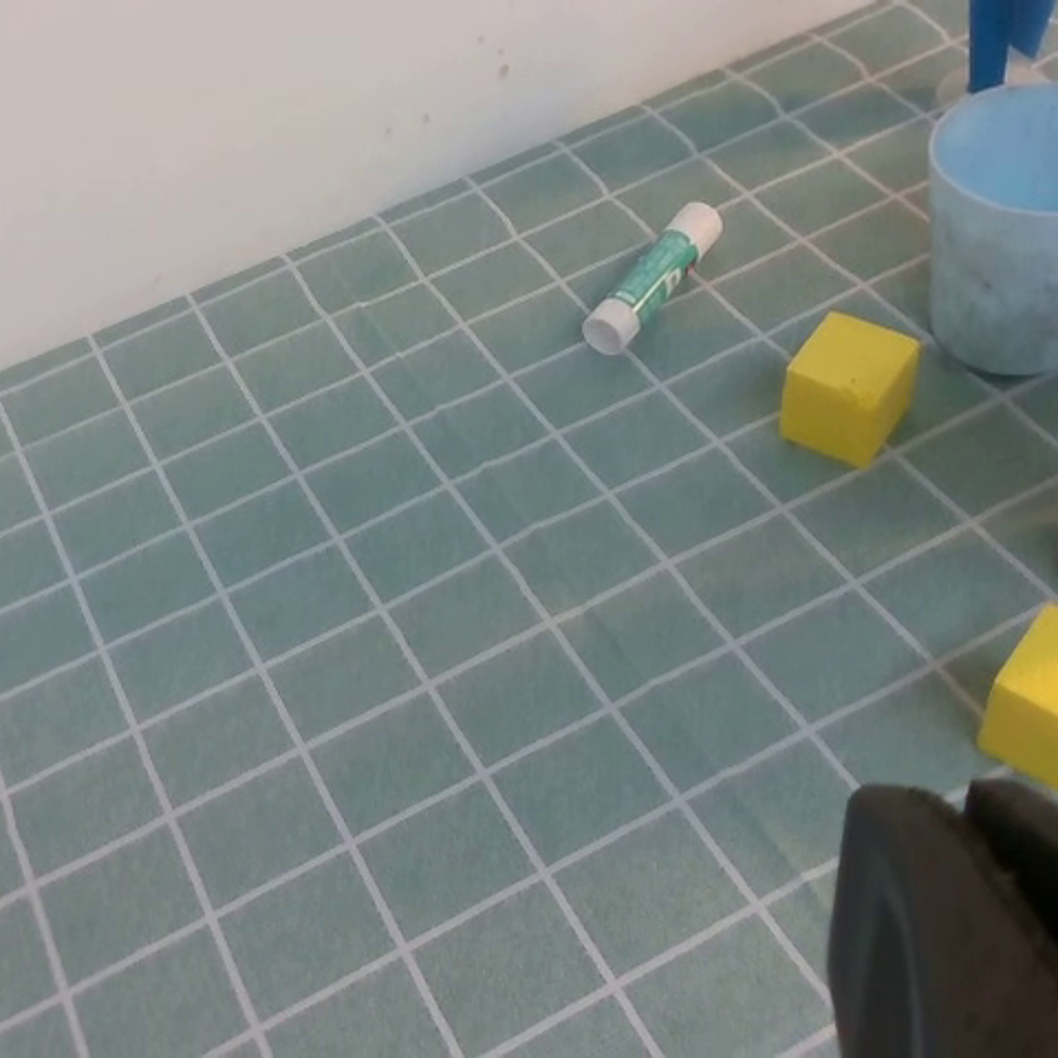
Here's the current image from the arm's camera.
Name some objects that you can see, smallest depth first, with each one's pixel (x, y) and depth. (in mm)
- yellow cube: [849, 386]; 470 mm
- green glue stick: [691, 234]; 569 mm

